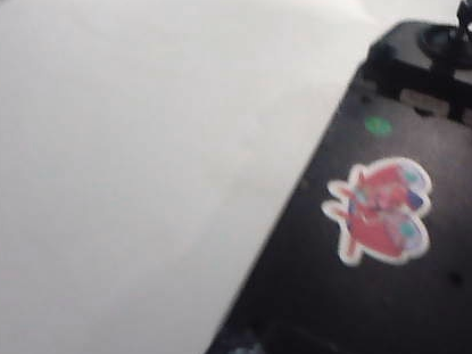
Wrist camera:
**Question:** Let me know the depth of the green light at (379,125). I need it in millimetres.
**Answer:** Approximately 200 mm.

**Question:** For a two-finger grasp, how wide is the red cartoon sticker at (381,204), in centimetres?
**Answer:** Approximately 3.6 cm.

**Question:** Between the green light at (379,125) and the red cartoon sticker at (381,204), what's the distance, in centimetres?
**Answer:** Approximately 4.0 cm.

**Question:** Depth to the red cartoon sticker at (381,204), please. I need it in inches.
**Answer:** Approximately 6.7 in.

